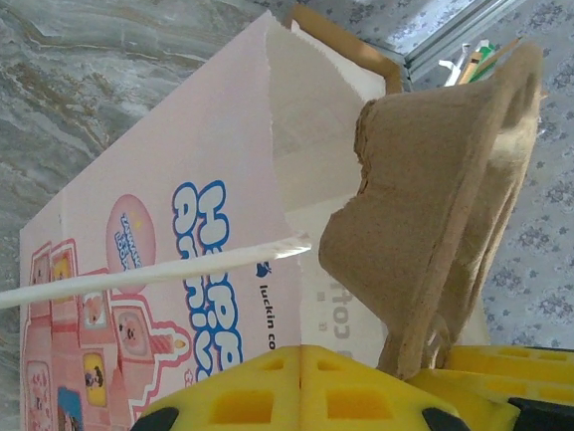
Compute the depth of pixel <89, 222> in camera coordinates. Roughly is fine.
197 mm.

Between pixel <252, 287> and pixel <103, 177>, which is further from where the shot was taken?
Pixel <103, 177>.

closest to cam between pixel <144, 334> and pixel <142, 76>?
Pixel <144, 334>.

Report the point-to-point distance between pixel <142, 76> and pixel <276, 206>. Roughly is fine.
421 mm.

